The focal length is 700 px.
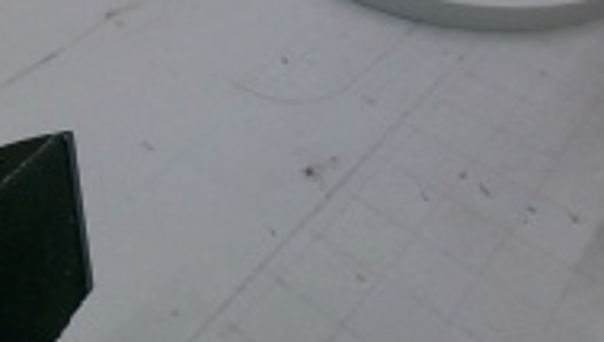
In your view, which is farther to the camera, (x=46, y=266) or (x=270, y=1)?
(x=270, y=1)

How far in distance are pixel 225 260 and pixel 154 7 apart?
0.134 metres

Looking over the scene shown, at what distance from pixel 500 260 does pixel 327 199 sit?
5.9cm

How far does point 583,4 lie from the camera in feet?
0.950

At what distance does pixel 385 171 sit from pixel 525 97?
2.74 inches

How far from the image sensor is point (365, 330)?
20.0 centimetres

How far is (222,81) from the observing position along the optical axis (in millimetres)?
268

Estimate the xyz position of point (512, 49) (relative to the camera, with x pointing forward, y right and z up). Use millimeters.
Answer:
(283, 89, 51)

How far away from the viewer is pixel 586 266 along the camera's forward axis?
0.214 meters

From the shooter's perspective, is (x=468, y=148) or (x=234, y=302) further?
(x=468, y=148)

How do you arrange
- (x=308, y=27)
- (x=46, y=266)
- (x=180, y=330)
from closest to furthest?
1. (x=46, y=266)
2. (x=180, y=330)
3. (x=308, y=27)

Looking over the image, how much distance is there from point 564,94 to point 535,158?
0.039 metres

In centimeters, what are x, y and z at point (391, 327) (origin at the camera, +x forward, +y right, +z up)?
(20.1, 2.6, -4.5)

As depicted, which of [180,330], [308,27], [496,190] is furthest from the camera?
[308,27]

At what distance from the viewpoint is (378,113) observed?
10.12 inches

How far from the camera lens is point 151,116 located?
25.5 centimetres

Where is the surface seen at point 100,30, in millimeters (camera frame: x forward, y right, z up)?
(287, -82, 58)

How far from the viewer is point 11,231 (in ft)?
0.260

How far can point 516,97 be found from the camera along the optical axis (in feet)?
0.866

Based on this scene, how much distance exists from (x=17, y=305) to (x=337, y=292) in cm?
13.6

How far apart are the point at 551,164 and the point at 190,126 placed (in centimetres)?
13.0

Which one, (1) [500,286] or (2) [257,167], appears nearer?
(1) [500,286]

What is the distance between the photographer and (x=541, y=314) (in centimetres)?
20.3
